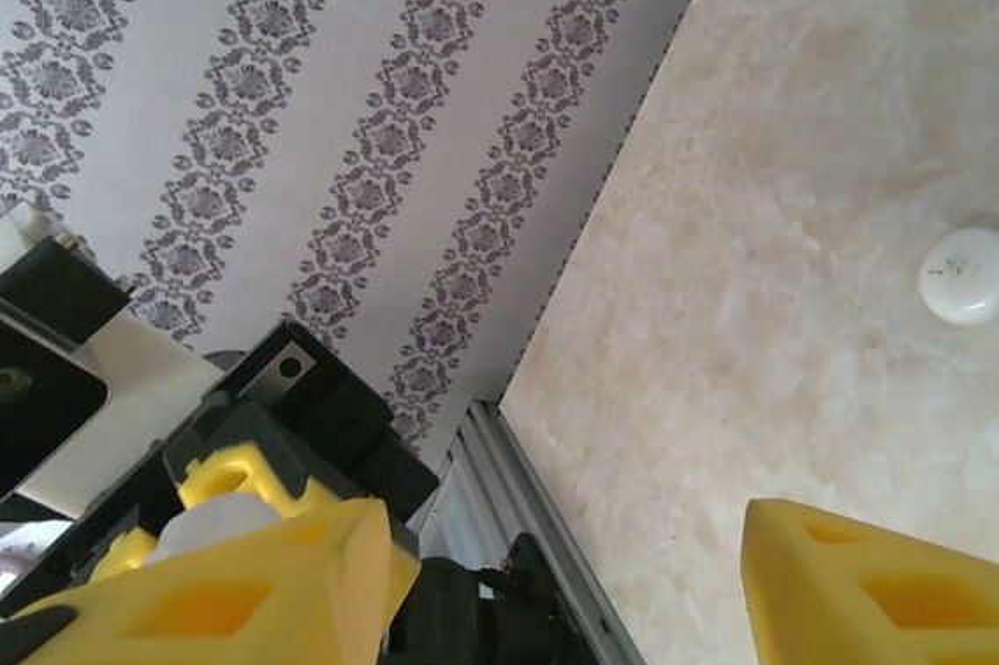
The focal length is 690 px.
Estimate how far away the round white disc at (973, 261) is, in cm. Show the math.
Real size ≈ 4.8 cm
Edge pixels: (973, 227), (973, 324)
Size in the image = 324 - 227 = 97 px
Depth = focal length × real size / size in the image = 690 × 4.8 / 97 = 34.1 cm
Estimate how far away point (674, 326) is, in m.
0.548
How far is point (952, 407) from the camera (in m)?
0.343
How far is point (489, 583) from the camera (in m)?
0.570
